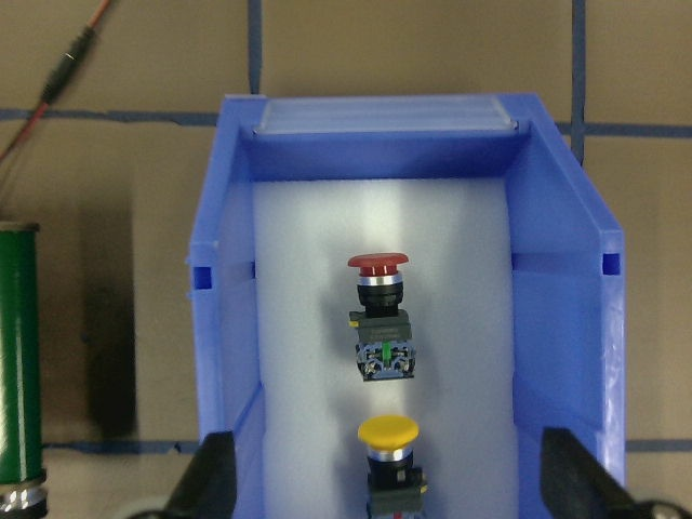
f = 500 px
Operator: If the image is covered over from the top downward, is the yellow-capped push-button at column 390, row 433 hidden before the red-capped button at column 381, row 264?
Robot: no
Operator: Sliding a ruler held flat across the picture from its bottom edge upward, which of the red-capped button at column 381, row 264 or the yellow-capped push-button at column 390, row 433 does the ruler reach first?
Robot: the yellow-capped push-button
